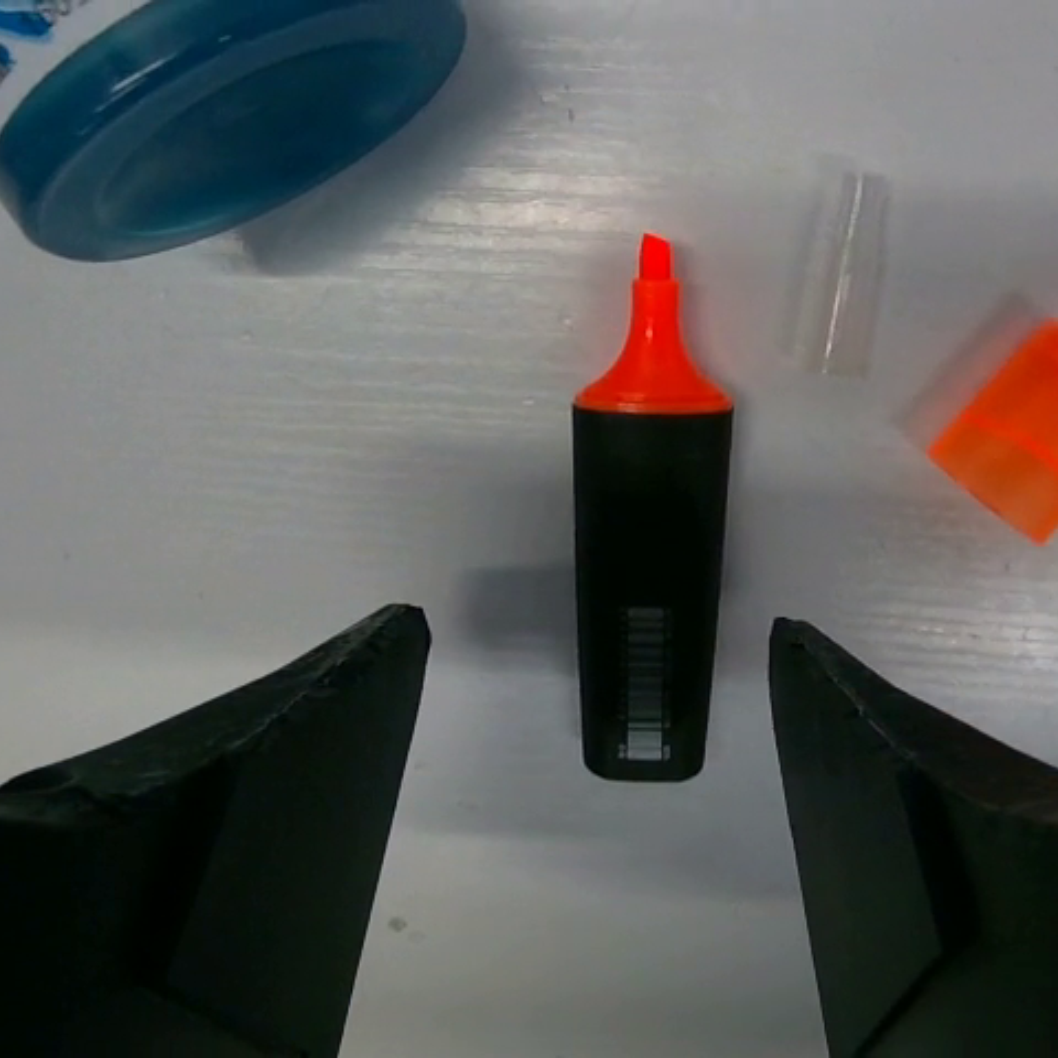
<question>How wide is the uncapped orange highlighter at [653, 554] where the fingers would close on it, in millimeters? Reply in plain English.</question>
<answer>Side to side, the width of the uncapped orange highlighter at [653, 554] is about 27 mm.</answer>
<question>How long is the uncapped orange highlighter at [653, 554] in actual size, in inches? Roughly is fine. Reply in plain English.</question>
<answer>The longest visible dimension of the uncapped orange highlighter at [653, 554] is 4 in.</answer>
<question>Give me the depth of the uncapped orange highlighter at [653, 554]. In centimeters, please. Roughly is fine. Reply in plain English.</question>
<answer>Along the camera's viewing axis, the uncapped orange highlighter at [653, 554] is 15 cm out.</answer>
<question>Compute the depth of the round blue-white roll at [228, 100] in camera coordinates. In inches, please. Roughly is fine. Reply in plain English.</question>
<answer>Seen from the camera, the round blue-white roll at [228, 100] lies at a depth of 4 in.</answer>
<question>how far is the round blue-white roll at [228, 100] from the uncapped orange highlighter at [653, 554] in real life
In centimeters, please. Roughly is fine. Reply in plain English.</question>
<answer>A string stretched from the uncapped orange highlighter at [653, 554] to the round blue-white roll at [228, 100] would measure 9 cm.</answer>
